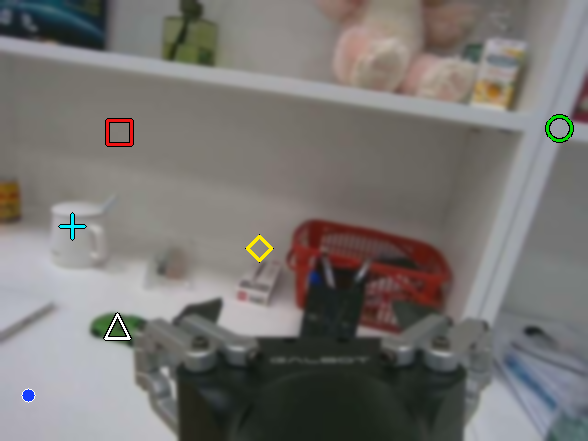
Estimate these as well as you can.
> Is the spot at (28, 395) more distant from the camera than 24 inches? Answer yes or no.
no
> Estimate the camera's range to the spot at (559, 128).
15 inches
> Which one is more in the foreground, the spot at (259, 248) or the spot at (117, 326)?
the spot at (117, 326)
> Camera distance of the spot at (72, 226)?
23 inches
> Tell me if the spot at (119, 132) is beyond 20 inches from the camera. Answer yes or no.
yes
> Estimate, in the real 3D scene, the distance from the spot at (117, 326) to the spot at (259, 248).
14 inches
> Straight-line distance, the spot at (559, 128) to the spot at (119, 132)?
30 inches
